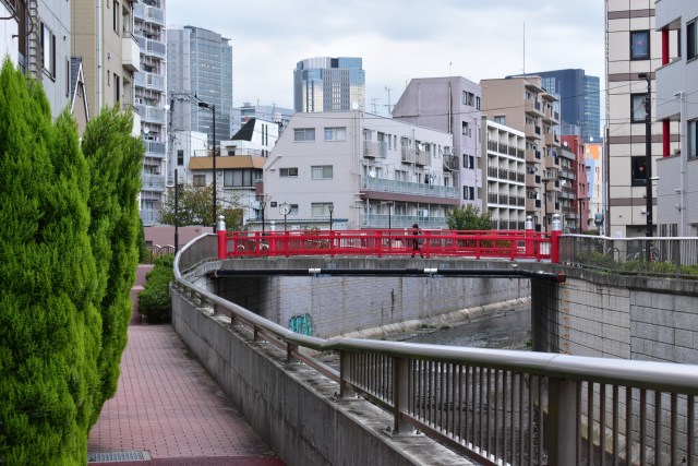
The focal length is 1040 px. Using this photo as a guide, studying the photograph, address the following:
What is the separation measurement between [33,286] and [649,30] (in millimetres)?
49046

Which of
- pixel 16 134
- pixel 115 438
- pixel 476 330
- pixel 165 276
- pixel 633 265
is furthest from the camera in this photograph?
pixel 476 330

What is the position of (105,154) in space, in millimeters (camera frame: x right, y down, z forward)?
(-2394, -771, 10227)

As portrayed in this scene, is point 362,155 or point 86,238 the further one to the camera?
point 362,155

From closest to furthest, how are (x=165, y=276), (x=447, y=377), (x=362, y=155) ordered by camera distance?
(x=447, y=377) < (x=165, y=276) < (x=362, y=155)

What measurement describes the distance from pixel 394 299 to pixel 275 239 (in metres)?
20.7

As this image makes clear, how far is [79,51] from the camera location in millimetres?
44094

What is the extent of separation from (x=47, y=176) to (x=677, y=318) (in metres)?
17.8

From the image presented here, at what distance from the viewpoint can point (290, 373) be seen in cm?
990

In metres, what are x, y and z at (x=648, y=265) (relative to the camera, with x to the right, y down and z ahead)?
(6.90, 0.75, 23.98)

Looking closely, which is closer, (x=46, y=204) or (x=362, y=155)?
(x=46, y=204)

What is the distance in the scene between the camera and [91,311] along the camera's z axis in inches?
316

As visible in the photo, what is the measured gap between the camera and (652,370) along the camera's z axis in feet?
10.7

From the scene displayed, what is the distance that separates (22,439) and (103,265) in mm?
2130

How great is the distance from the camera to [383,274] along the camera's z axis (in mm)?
35938

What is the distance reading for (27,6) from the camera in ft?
67.4

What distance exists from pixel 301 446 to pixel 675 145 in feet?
149

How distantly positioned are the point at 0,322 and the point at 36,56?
15.5 metres

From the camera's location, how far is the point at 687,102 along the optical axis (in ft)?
108

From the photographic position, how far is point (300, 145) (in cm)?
7681

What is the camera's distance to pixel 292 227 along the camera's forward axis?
3073 inches

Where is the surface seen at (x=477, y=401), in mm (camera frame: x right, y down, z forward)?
(655, 859, 5324)

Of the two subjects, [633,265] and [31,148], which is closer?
[31,148]
